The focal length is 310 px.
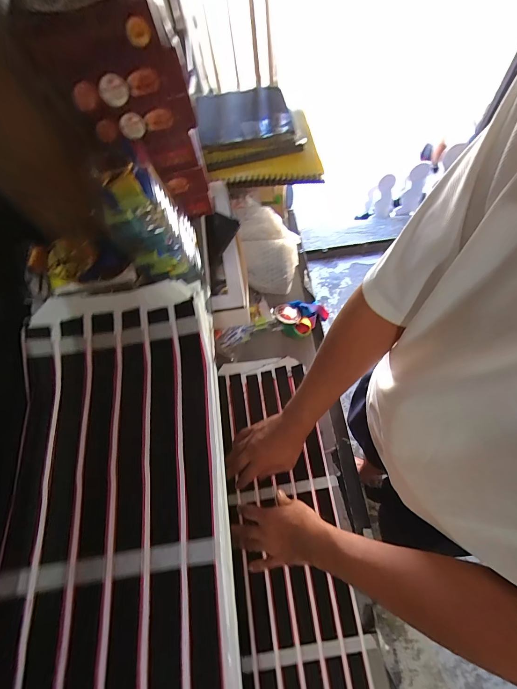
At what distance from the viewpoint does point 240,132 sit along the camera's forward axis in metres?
0.724

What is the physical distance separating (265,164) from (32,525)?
0.734m

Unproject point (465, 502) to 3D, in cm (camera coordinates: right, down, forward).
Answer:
(20.7, 15.8, 28.1)

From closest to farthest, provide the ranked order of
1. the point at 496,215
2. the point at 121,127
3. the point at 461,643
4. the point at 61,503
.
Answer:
the point at 496,215, the point at 461,643, the point at 61,503, the point at 121,127

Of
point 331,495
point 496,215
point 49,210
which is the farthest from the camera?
point 331,495

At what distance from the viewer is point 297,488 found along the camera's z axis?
56.3cm

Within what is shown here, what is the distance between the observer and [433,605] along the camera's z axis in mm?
282

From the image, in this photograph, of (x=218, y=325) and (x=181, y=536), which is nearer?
(x=181, y=536)

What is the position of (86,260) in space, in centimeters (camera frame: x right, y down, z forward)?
(-21.2, -10.2, 41.7)

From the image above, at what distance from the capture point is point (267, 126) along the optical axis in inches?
27.79

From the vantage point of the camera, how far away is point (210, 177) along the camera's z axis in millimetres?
675

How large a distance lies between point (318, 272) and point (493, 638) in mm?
1588

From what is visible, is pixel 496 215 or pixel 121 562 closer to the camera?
pixel 496 215

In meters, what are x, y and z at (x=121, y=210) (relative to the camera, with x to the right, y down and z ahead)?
(-0.137, -0.133, 0.339)

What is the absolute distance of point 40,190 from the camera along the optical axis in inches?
16.17

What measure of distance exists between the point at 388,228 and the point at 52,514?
1874mm

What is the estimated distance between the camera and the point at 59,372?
0.378 metres

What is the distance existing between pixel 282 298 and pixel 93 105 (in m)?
0.487

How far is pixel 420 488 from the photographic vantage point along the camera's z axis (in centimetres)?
34.4

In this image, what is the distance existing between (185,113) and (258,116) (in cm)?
49.3

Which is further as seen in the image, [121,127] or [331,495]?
[331,495]

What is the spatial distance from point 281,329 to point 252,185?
312 mm

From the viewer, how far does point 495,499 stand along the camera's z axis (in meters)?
0.252
